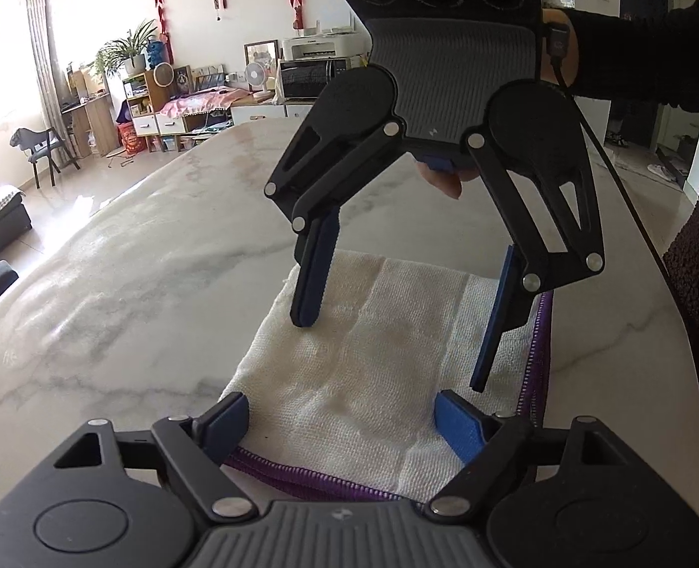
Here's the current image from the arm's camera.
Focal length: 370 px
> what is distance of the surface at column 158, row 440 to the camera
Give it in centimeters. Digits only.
7.7
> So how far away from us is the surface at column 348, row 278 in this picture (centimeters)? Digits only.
16.9
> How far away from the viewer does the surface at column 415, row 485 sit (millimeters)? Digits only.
98
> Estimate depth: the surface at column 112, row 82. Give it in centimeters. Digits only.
275.5
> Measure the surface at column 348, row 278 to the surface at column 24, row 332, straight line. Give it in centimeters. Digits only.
20.3
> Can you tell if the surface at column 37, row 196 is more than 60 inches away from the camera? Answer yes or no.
yes
